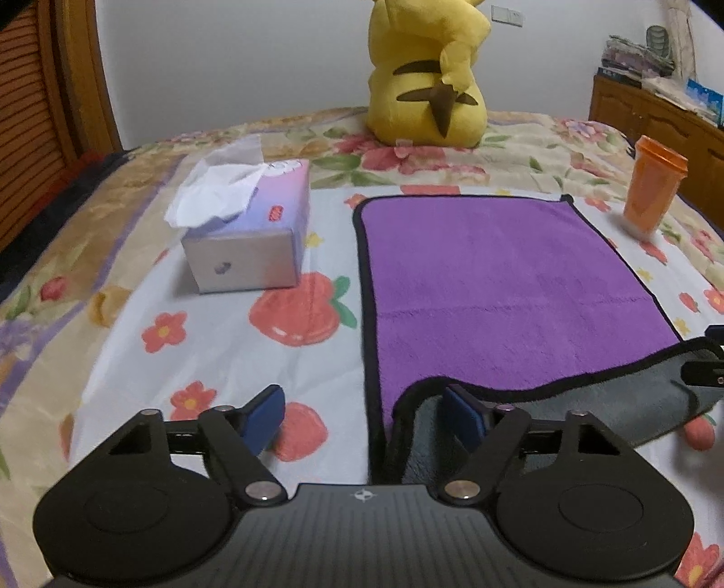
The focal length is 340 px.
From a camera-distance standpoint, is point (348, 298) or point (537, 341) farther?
point (348, 298)

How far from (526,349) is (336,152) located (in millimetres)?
495

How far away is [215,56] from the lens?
105.8 cm

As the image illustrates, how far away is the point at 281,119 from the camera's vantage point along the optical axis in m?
0.737

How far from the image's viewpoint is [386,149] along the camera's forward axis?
1.705ft

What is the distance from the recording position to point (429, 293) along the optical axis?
250 millimetres

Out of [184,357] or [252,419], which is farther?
[184,357]

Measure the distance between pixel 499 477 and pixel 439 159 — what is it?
55.0 cm

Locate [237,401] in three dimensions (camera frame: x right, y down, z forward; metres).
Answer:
(-0.077, 0.053, 0.188)

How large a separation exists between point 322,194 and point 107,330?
28.4cm

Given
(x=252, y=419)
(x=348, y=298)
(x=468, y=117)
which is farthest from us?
(x=468, y=117)

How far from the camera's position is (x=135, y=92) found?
107.5 cm

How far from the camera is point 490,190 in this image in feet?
1.283

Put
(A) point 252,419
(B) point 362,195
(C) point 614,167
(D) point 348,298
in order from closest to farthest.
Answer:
(A) point 252,419, (D) point 348,298, (B) point 362,195, (C) point 614,167

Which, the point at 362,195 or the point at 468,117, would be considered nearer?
the point at 362,195

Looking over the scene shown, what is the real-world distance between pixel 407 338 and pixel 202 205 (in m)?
0.184

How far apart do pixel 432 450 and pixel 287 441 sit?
81 millimetres

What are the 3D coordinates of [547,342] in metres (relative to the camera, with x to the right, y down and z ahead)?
(0.128, 0.020, 0.213)

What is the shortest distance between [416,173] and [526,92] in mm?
1441

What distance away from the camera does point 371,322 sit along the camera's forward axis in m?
0.230

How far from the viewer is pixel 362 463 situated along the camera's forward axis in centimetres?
16.3

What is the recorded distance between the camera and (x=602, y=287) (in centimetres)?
25.6

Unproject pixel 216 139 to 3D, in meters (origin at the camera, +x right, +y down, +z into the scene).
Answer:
(-0.341, -0.396, 0.638)
